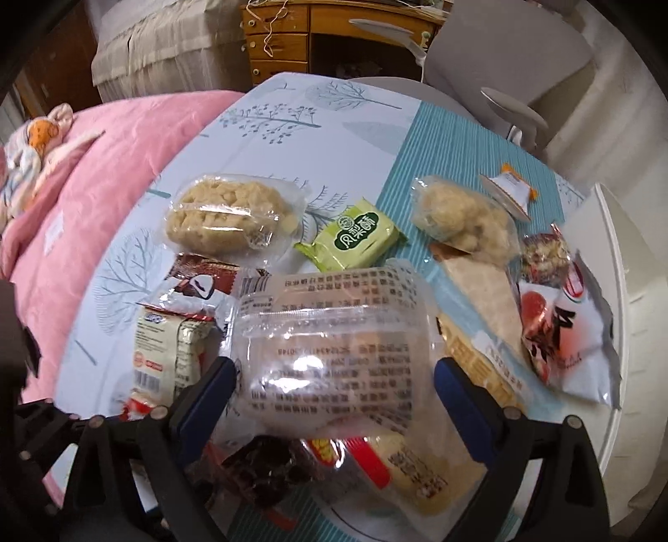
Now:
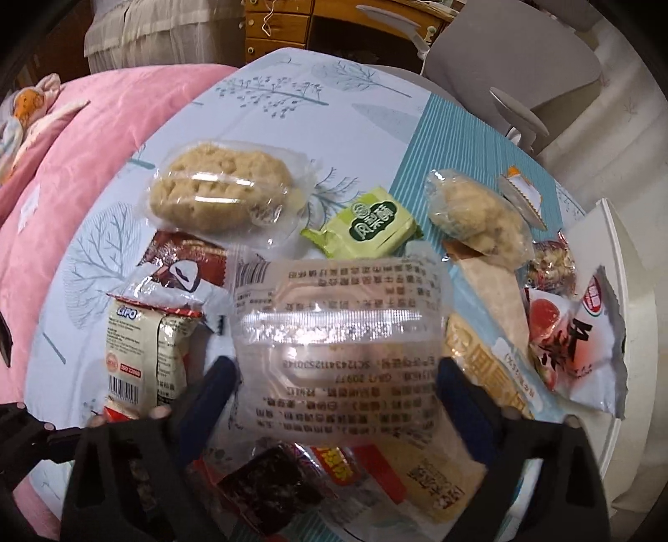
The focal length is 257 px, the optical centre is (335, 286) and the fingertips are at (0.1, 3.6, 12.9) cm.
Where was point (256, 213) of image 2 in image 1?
[250, 239]
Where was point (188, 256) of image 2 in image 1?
[205, 271]
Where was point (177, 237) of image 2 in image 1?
[195, 257]
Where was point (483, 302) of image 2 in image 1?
[469, 299]
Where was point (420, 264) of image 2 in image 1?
[393, 271]
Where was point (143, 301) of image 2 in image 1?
[167, 308]
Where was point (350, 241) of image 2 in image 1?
[335, 251]
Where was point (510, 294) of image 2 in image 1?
[499, 289]
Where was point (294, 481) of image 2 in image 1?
[285, 461]
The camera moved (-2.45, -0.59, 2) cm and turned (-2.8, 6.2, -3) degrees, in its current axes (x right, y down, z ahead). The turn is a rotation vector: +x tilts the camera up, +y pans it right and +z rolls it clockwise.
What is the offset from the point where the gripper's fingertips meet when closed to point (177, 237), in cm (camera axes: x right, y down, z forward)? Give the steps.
Same point in image 1: (195, 257)
Lens distortion: too large to triangulate
Estimated depth ≈ 13.4 cm
Right of the camera ≈ -9.7 cm
Down from the camera ≈ -3.1 cm
From the fingertips = (right, down, depth) - fingertips = (-9.7, -3.1, 13.4) - (0.1, 3.6, 12.9) = (-9.8, -6.7, 0.5) cm
Would the fingertips close on that exact spot? no
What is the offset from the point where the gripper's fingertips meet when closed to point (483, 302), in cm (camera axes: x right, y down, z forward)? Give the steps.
Same point in image 1: (469, 299)
Lens distortion: too large to triangulate
Estimated depth ≈ 15.2 cm
Right of the camera ≈ 10.0 cm
Down from the camera ≈ 1.1 cm
From the fingertips = (right, down, depth) - fingertips = (10.0, 1.1, 15.2) - (0.1, 3.6, 12.9) = (9.9, -2.5, 2.3) cm
Would the fingertips close on that exact spot? no
